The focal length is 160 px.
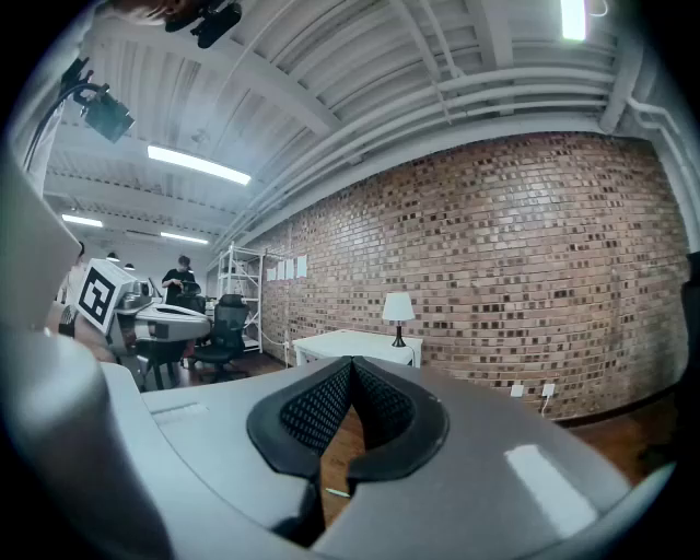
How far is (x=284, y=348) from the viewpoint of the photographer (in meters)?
2.254

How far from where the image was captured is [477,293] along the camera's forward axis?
999 millimetres

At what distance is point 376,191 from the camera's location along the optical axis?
1.575m

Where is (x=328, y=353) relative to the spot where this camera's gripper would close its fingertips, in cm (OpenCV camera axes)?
(-13.6, 43.2, 84.8)

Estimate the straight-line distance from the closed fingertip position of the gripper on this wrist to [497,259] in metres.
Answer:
1.325

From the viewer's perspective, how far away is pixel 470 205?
3.463 ft

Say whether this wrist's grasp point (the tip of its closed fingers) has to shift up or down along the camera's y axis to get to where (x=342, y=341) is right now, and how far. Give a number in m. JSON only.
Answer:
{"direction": "down", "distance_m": 0.452}

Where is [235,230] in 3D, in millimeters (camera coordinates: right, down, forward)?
(-2693, -1046, 3297)

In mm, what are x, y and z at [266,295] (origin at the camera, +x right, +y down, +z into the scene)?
(-1510, 364, 2711)

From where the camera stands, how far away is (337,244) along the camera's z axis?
1816 mm

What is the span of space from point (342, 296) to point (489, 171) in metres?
1.761

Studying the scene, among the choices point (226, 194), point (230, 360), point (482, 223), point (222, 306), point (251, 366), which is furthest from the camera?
point (226, 194)

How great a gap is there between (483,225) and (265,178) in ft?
9.942

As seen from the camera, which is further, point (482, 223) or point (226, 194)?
point (226, 194)

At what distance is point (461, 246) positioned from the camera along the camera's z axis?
3.582ft

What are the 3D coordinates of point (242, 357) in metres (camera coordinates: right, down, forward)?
(-1.853, 1.387, 2.322)

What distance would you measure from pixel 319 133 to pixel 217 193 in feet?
8.221

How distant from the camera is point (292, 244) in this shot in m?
2.362

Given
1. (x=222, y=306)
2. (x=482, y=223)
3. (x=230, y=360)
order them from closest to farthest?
(x=482, y=223)
(x=230, y=360)
(x=222, y=306)

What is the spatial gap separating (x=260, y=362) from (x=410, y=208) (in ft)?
9.571

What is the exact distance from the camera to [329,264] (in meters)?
1.857

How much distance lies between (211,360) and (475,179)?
2929mm

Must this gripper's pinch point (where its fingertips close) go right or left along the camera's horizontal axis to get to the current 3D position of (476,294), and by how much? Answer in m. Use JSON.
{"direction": "right", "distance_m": 0.888}

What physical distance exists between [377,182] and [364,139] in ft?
1.460

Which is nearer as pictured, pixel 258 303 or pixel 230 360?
pixel 230 360

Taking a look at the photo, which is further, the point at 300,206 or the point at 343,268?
the point at 300,206

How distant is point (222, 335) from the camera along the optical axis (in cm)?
163.7
